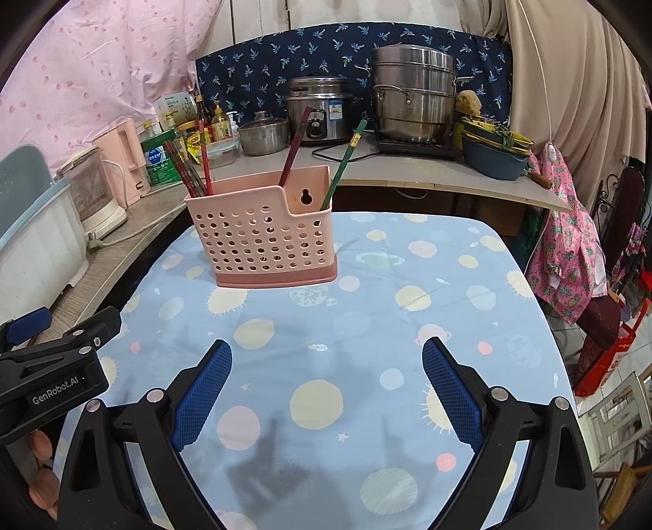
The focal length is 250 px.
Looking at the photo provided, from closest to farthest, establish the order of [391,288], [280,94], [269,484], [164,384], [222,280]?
1. [269,484]
2. [164,384]
3. [391,288]
4. [222,280]
5. [280,94]

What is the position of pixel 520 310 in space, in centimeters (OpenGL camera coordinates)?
(26.9, -5.1, -27.6)

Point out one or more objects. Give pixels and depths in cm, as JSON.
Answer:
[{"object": "steel steamer pot", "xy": [416, 94], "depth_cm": 55.1}, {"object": "rice cooker", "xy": [320, 110], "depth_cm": 71.0}, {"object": "back counter", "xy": [408, 171], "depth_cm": 59.5}]

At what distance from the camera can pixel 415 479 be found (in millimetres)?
156

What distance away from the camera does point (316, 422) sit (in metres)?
0.210

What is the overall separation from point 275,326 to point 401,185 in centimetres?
43.7

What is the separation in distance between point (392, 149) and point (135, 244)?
2.360ft

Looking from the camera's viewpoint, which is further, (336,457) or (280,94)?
(280,94)

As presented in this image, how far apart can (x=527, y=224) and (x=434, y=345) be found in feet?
2.891

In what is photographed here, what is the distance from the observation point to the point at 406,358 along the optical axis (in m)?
0.253

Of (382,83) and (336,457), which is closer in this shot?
(336,457)

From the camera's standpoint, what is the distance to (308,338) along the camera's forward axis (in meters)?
0.284

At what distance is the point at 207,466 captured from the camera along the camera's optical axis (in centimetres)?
17.1

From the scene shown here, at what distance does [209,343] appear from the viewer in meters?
0.285

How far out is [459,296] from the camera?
309 mm

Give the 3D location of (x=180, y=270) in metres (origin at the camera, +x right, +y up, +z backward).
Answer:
(-0.267, 0.007, -0.402)

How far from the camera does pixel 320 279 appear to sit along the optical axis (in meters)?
0.353

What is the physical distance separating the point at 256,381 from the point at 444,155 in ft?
2.562
